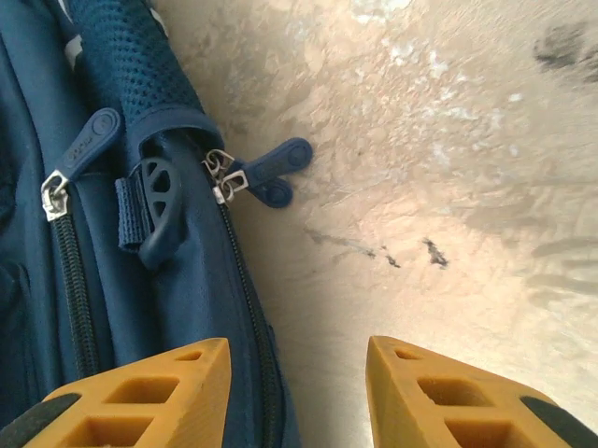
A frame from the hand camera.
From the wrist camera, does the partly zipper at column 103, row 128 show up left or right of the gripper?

left

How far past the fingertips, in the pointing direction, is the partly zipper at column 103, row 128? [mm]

64 millimetres

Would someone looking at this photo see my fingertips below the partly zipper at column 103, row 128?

yes

